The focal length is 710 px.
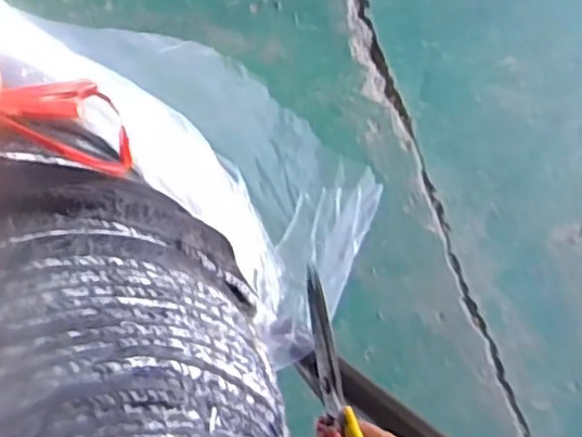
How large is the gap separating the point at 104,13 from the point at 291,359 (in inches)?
59.57

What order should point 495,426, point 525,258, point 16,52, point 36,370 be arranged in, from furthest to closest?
point 525,258, point 495,426, point 16,52, point 36,370

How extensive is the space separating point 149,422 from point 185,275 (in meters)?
0.114

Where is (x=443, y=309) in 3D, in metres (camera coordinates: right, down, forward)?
(0.349, 0.213, 1.687)

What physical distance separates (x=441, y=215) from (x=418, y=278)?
18.4 cm

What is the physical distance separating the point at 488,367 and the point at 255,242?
3.431 feet

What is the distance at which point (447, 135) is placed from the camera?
75.57 inches

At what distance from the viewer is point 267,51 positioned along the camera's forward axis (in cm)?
194.1

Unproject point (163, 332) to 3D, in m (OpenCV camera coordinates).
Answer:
(-0.077, 0.068, 0.419)

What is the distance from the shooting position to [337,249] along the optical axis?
0.687m

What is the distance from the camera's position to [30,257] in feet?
1.314

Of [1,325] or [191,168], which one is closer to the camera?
[1,325]

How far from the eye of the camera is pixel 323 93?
1.883 m

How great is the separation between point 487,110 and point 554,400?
758 mm

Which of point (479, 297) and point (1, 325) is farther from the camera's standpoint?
point (479, 297)

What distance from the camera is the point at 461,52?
1987mm

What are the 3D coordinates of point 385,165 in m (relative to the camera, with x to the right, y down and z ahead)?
(0.229, -0.127, 1.831)

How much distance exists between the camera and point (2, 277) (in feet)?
1.265

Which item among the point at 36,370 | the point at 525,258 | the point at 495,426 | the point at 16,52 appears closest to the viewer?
the point at 36,370

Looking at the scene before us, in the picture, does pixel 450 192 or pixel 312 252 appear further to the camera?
pixel 450 192

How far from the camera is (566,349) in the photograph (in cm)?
167.7

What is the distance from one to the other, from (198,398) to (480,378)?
1.315 metres

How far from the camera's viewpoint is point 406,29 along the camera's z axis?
6.583 feet
